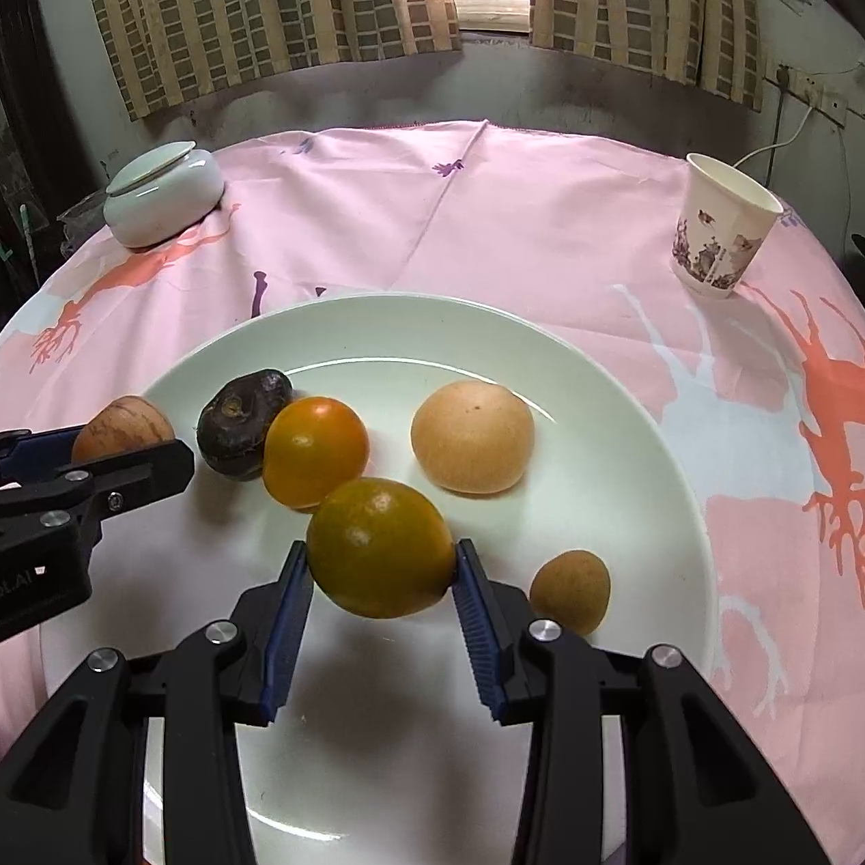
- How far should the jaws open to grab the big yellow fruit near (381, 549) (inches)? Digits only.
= 1.5
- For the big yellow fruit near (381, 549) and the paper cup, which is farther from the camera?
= paper cup
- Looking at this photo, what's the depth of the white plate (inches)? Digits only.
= 4.3
